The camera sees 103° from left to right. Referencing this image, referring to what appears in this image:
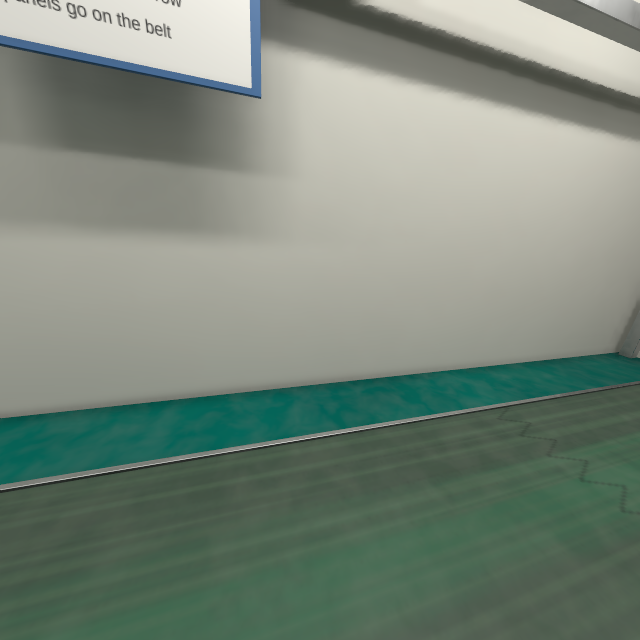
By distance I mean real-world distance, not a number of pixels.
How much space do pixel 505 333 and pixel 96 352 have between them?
36.15 inches

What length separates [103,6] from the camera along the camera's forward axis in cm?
25.2

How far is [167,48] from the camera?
274 millimetres

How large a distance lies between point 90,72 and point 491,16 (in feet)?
2.05

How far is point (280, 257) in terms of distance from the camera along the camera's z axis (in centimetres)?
46.0

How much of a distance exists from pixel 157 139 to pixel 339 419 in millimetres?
523

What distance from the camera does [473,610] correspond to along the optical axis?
20.9cm

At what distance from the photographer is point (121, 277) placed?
403 mm

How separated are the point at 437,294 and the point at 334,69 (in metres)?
0.45

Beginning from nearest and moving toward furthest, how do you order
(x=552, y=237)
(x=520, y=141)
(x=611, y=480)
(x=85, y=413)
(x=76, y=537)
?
(x=76, y=537)
(x=611, y=480)
(x=85, y=413)
(x=520, y=141)
(x=552, y=237)

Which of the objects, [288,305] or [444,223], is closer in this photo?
[288,305]

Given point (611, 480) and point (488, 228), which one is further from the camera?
point (488, 228)

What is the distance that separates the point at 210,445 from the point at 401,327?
1.453 ft

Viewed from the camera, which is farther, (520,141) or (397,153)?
(520,141)

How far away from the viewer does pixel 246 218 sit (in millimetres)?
424

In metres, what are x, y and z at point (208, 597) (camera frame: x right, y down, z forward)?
(-0.091, 0.227, 0.207)

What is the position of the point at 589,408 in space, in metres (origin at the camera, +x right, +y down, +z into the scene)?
(0.521, 0.171, 0.488)

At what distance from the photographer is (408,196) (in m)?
0.49

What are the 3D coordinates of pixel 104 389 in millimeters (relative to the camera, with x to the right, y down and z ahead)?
(-384, 124, 450)

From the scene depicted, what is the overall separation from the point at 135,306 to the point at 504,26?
79.4 centimetres

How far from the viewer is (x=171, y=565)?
22.5 centimetres

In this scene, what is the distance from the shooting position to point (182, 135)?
0.37 meters

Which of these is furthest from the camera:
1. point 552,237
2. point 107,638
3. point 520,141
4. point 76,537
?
point 552,237
